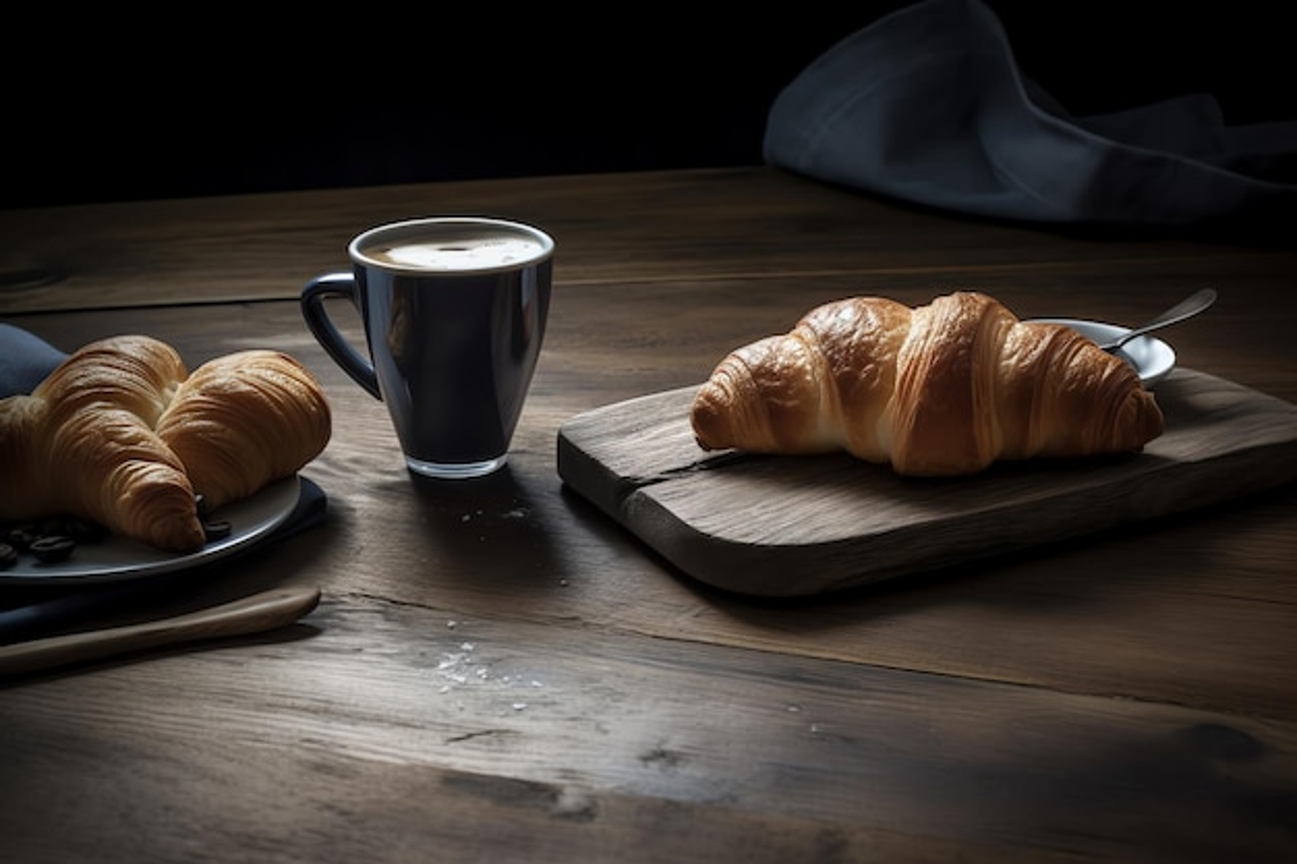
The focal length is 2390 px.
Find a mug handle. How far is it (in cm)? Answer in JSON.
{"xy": [332, 332], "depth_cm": 93.5}
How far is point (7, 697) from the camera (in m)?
0.765
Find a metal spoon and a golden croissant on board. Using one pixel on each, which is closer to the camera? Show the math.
Metal spoon: at (1167, 318), depth ≈ 98.4 cm
Golden croissant on board: at (927, 388), depth ≈ 85.9 cm
Depths: 85.9 < 98.4
Answer: golden croissant on board
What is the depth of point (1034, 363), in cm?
86.5
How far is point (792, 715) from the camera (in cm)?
74.8
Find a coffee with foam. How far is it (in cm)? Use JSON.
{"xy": [458, 251], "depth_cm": 90.2}
